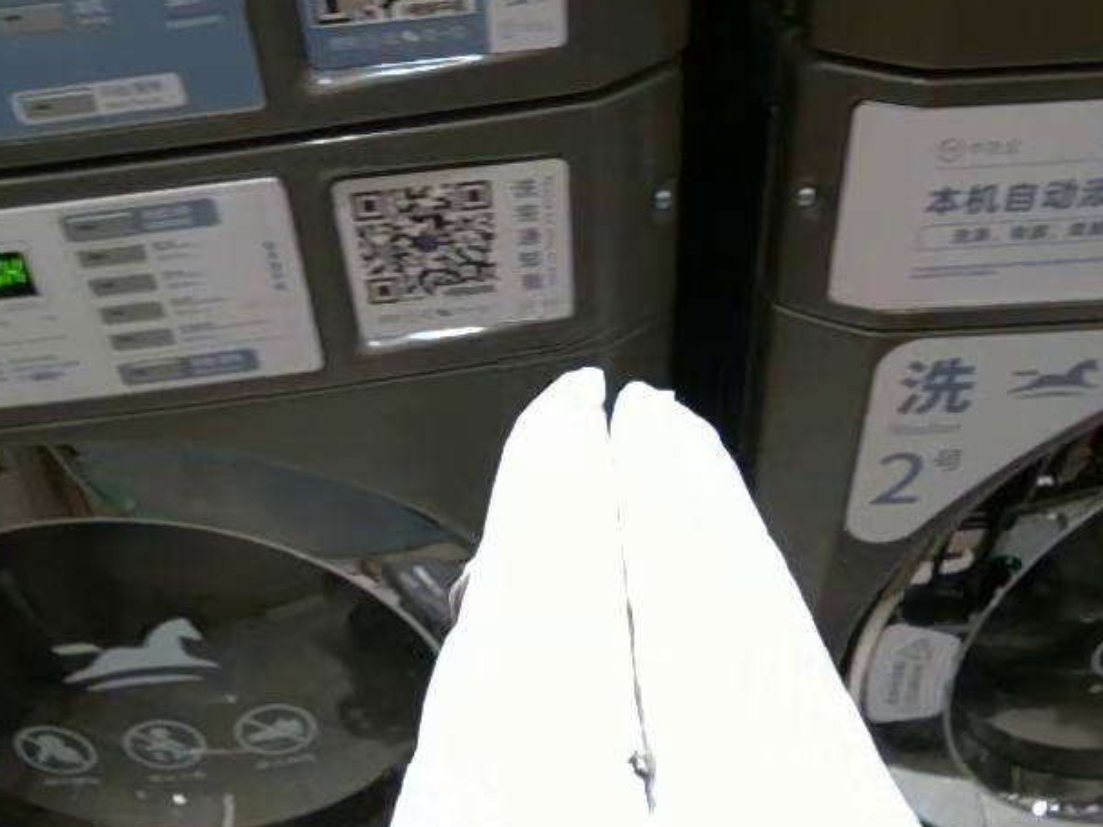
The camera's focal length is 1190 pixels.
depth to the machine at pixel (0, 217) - 49.9 centimeters
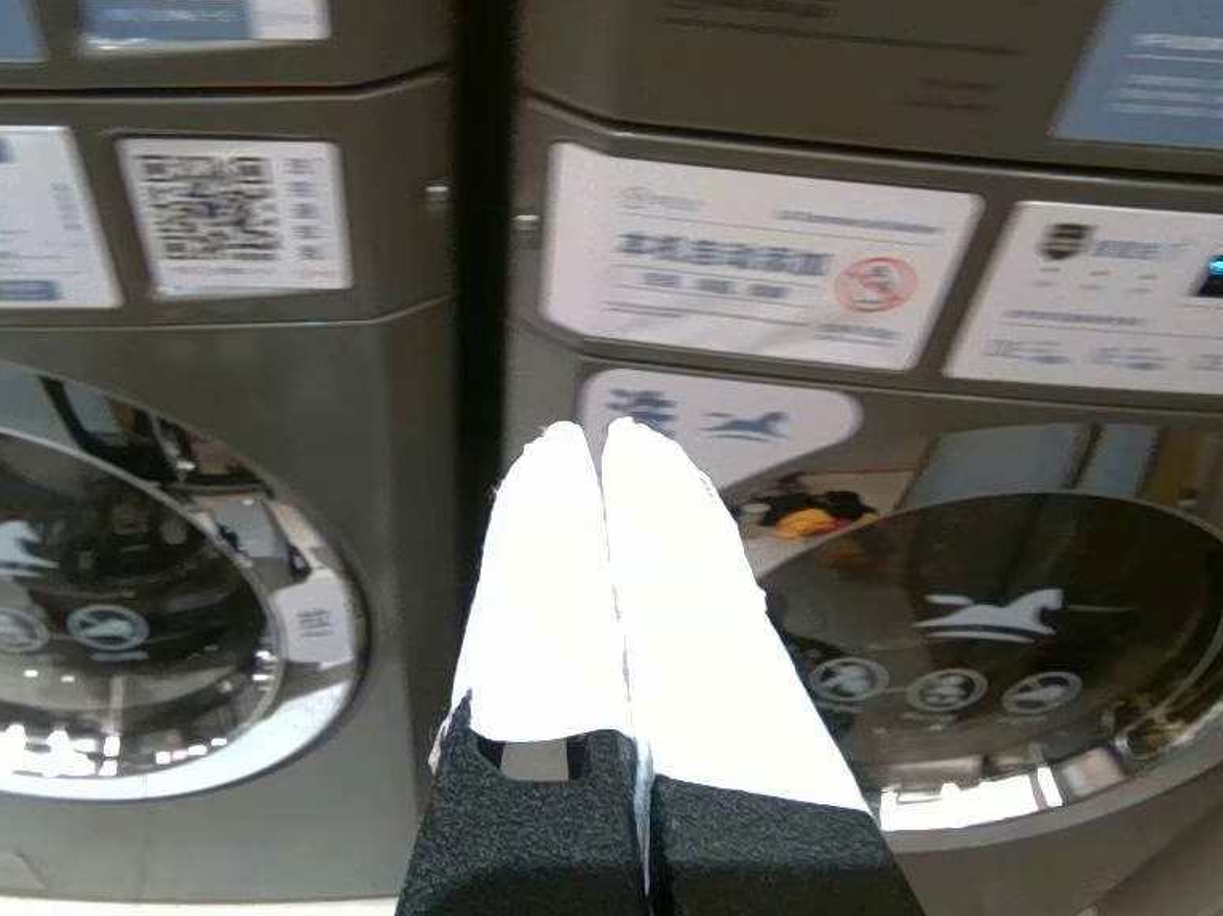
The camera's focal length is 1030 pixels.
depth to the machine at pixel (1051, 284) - 49.5 centimeters
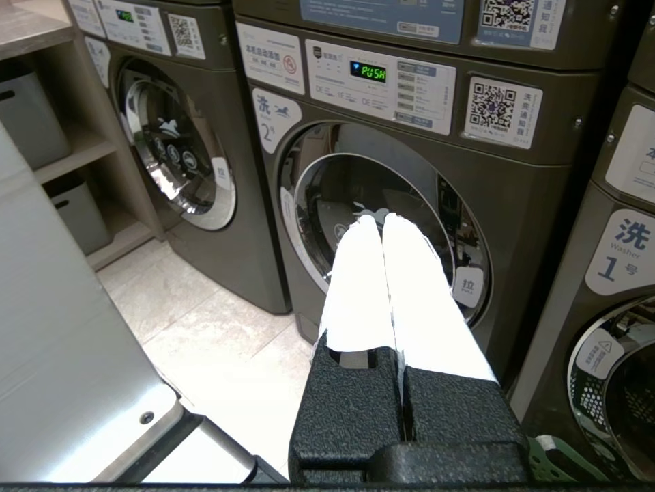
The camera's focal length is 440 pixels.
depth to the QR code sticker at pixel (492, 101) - 61.5 centimeters
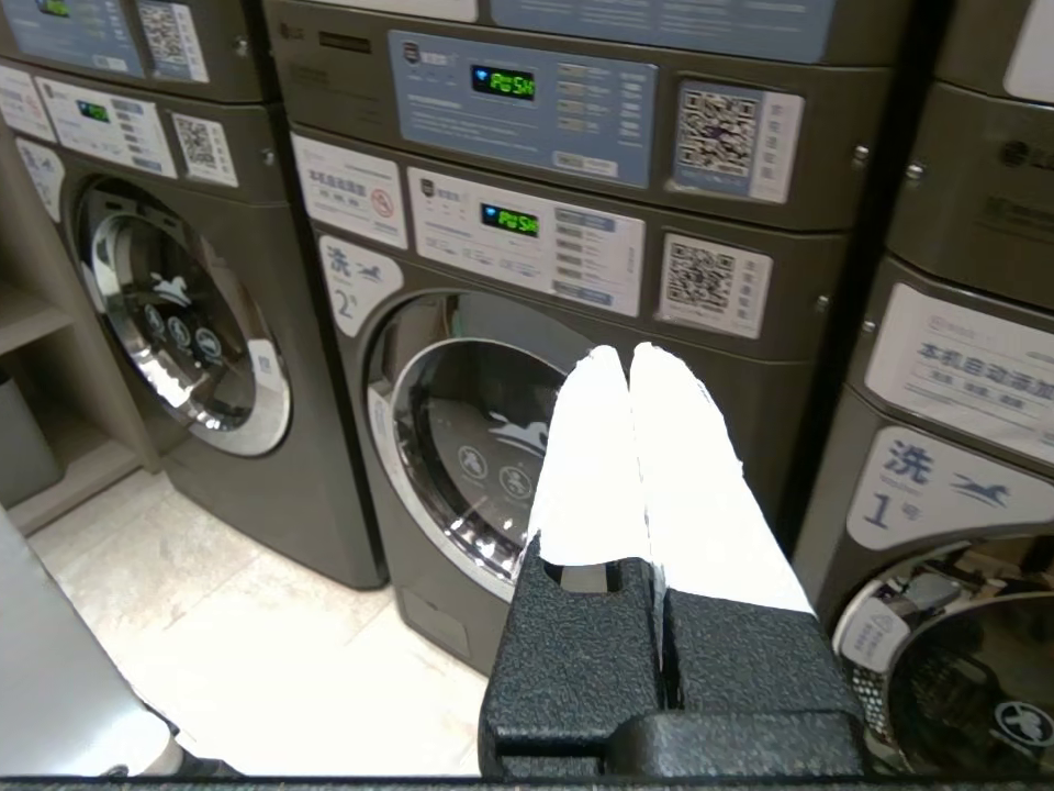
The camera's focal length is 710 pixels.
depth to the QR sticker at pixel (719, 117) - 57.9 centimeters
